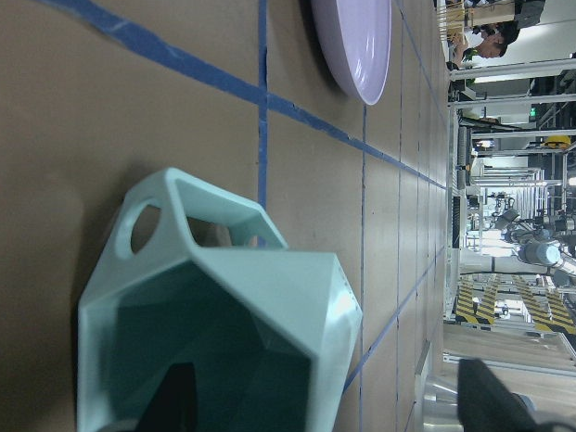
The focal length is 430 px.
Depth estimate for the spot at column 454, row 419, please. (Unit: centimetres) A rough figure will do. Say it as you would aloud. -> Ninety-six centimetres.
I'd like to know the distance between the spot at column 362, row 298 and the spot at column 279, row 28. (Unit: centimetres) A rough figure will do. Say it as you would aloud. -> Thirty-one centimetres.
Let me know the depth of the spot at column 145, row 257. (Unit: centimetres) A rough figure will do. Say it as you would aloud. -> Thirteen centimetres.
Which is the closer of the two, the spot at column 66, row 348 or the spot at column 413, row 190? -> The spot at column 66, row 348.
